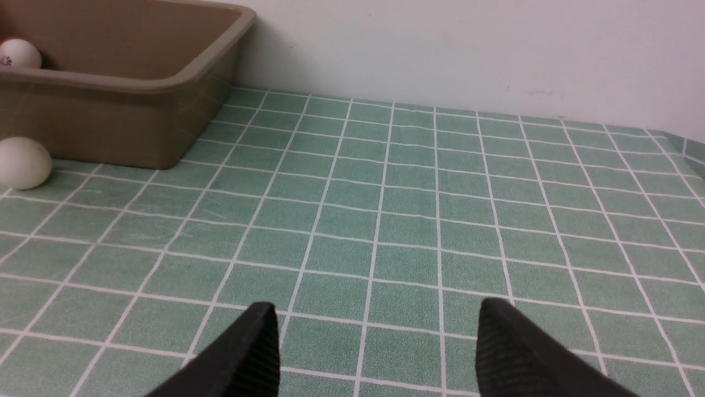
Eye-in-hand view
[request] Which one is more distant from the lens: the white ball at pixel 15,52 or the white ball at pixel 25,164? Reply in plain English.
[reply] It would be the white ball at pixel 15,52.
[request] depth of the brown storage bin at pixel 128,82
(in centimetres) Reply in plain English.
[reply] Depth: 35.8 cm.
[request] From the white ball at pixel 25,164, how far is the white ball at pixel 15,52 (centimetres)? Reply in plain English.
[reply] That's roughly 22.5 cm.
